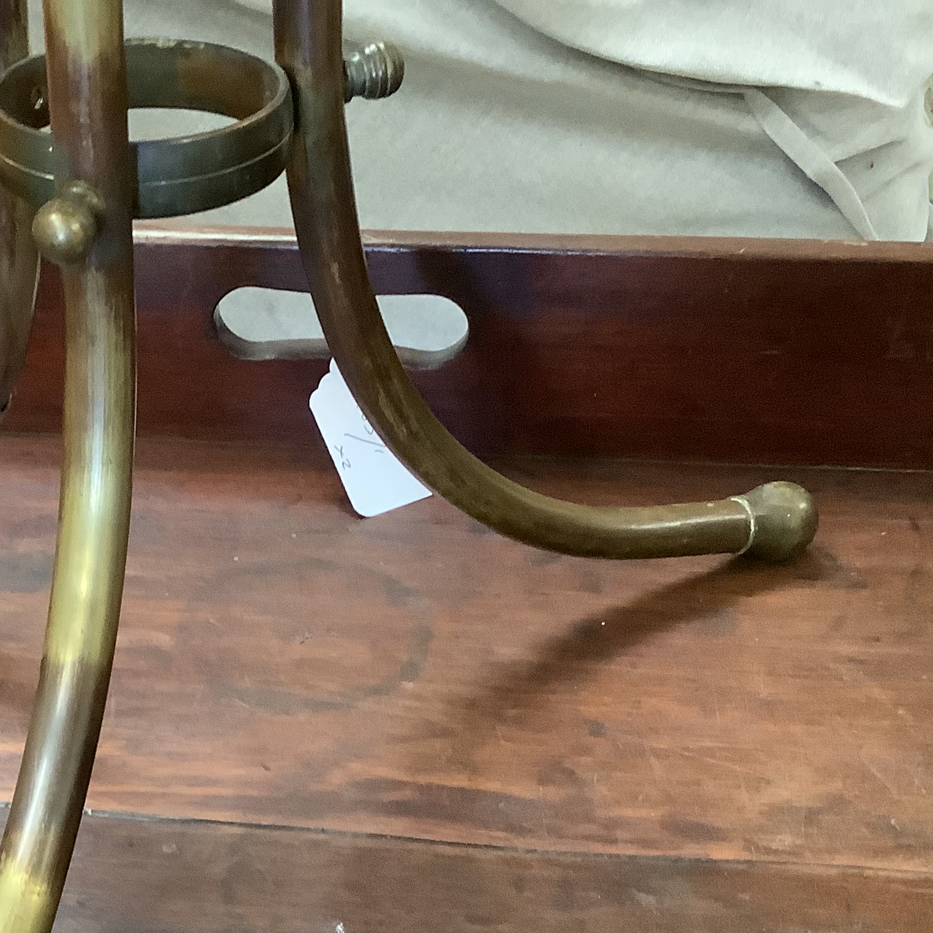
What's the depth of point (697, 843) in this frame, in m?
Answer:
0.596 metres
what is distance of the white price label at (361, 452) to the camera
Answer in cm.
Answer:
70.7 centimetres
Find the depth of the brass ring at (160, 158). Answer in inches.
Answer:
21.7 inches
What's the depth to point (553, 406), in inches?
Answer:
28.0 inches
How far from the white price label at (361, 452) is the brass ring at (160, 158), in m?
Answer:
0.177 metres
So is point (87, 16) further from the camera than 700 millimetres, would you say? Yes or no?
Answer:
no
